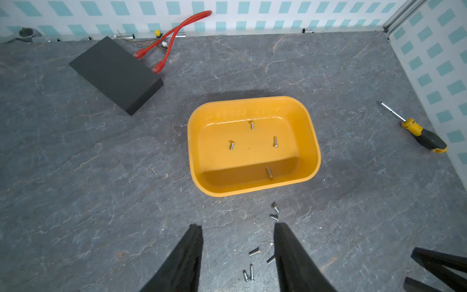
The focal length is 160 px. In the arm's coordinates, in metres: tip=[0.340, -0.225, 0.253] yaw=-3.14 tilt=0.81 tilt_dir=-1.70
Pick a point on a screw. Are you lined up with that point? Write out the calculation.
Screw: at (255, 250)
Where the gripper would land, going straight down: (218, 212)
Offset right in the image ≈ 0.071 m
Offset up in the image ≈ -0.065 m
Image right, in the arm's axes = (cos(yaw), sin(yaw)) = (cos(-3.14), sin(-3.14)) = (-1.000, -0.002)
Image up, in the arm's axes = (-sin(yaw), cos(yaw)) = (0.002, -1.000)
Move = offset right × image right + offset up × image up = 0.071 × (-1.000, -0.002) + (-0.065) × (0.002, -1.000) = (-0.071, 0.065) m
New position = tip + move = (0.340, -0.225) + (-0.071, 0.065) = (0.269, -0.160) m
Length of the move = √((-0.071)² + 0.065²) = 0.096 m
Lined up (within 0.02 m)? 0.096 ≥ 0.02, so no
